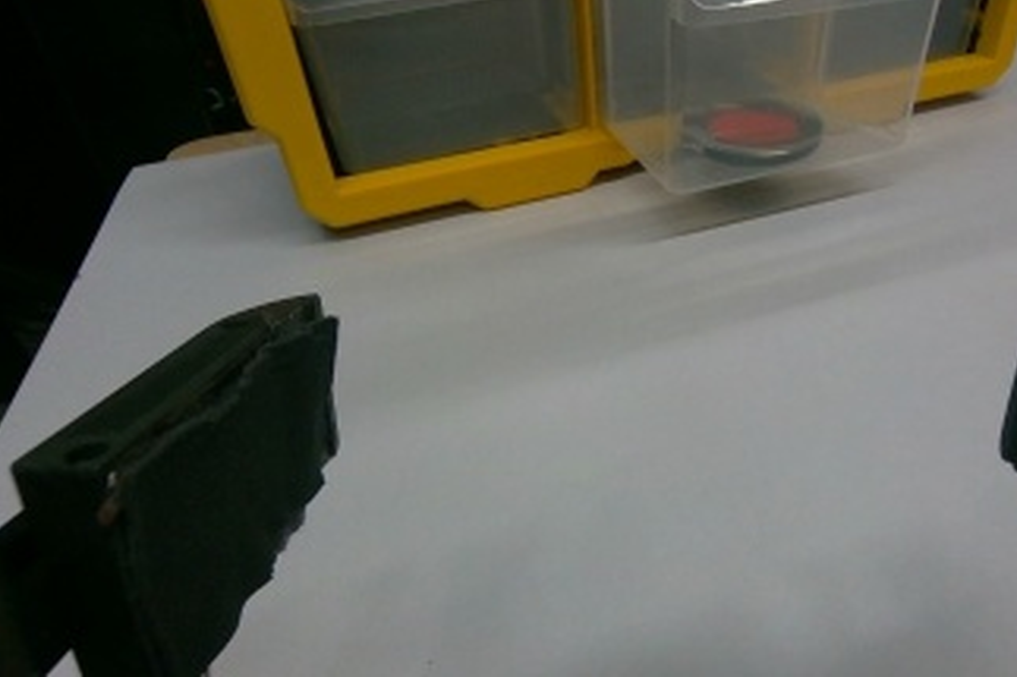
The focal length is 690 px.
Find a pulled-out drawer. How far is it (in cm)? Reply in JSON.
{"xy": [763, 55], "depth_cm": 24.8}
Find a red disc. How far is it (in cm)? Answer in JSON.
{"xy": [754, 127], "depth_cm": 26.6}
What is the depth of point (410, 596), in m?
0.163
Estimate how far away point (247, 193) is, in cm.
34.9
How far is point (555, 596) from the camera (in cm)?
16.1
